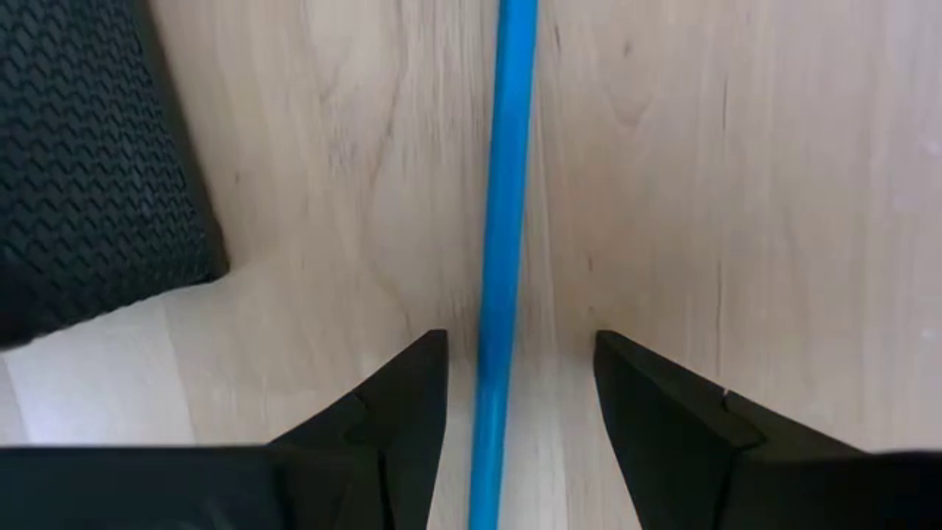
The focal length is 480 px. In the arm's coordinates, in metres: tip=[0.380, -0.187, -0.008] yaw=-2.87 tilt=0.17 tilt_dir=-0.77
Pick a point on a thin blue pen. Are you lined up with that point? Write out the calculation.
Thin blue pen: pixel (515, 147)
Spot straight below the gripper: (518, 347)
Offset right in the picture: about -0.002 m
Offset up in the picture: about 0.044 m
Picture right, in the arm's axes = (cos(yaw), sin(yaw)) = (cos(-2.87), sin(-2.87)) = (-0.963, -0.268)
Picture up, in the arm's axes = (-sin(yaw), cos(yaw)) = (0.268, -0.963)
Move = offset right * picture right + offset up * picture up = -0.002 * (-0.963, -0.268) + 0.044 * (0.268, -0.963) = (0.014, -0.042) m
Target = tip + move = (0.380, -0.187) + (0.014, -0.042) = (0.394, -0.229) m
Distance to move = sqrt(0.014^2 + (-0.042)^2) = 0.044 m
Lined up (within 0.02 m)? 0.044 >= 0.02, so no
